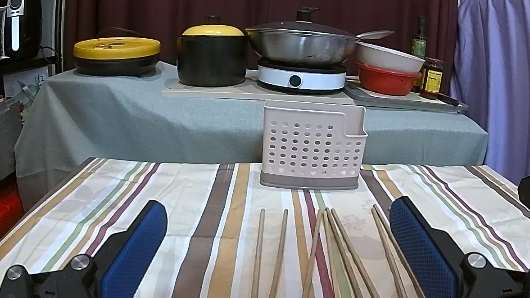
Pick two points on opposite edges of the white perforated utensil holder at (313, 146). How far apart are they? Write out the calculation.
True span ~ 18.0 cm
Edge pixels: (263, 143), (363, 148)
Span in pixels = sqrt((363 - 263)**2 + (148 - 143)**2) = 100 px
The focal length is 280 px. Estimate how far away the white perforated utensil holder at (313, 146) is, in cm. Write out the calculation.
Depth = focal length * true span / span in pixels = 280 * 18.0 / 100 = 50.4 cm
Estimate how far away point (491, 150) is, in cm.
67.6
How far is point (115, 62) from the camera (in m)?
0.658
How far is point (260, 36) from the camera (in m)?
0.692
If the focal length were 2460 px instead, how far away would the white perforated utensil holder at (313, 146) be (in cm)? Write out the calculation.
Depth = focal length * true span / span in pixels = 2460 * 18.0 / 100 = 442.8 cm
